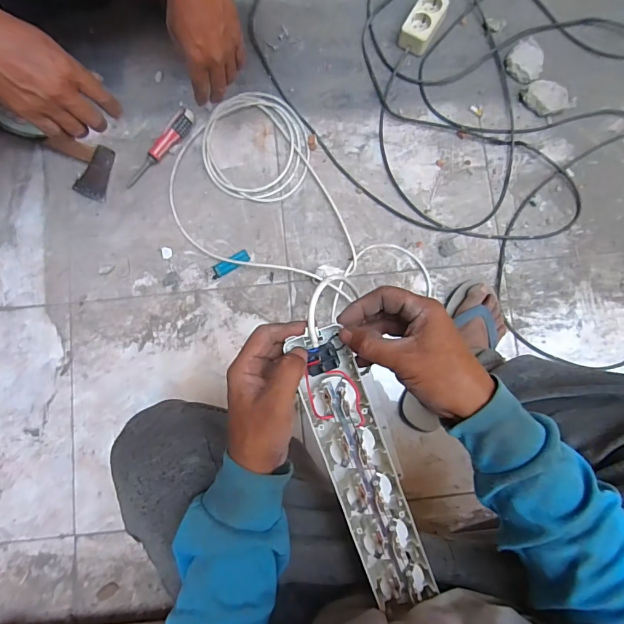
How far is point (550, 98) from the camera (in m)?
0.774
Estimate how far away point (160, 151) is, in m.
0.747
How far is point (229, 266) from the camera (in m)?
0.739
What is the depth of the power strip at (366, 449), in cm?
36.9
